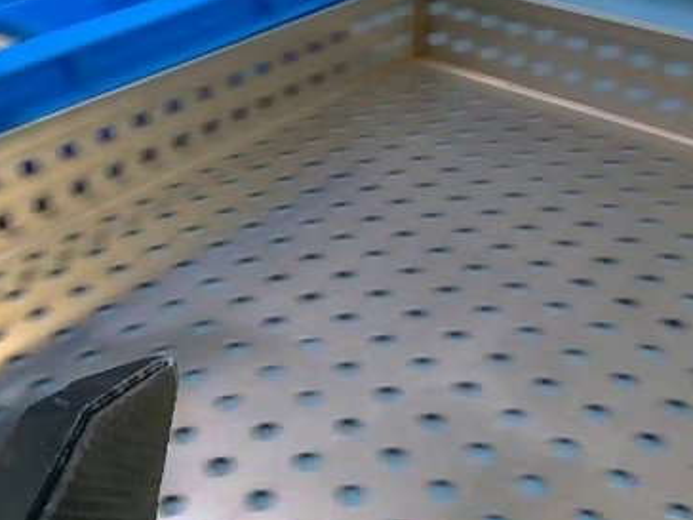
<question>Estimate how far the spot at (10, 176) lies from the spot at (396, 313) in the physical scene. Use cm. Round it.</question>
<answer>13 cm.</answer>
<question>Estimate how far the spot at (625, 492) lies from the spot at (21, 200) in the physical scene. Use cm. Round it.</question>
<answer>20 cm.</answer>
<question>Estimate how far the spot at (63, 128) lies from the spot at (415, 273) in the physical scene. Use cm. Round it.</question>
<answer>12 cm.</answer>
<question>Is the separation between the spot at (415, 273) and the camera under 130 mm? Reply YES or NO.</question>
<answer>NO.</answer>
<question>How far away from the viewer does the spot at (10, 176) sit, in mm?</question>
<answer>237 mm.</answer>
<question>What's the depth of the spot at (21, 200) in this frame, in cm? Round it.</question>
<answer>24 cm.</answer>
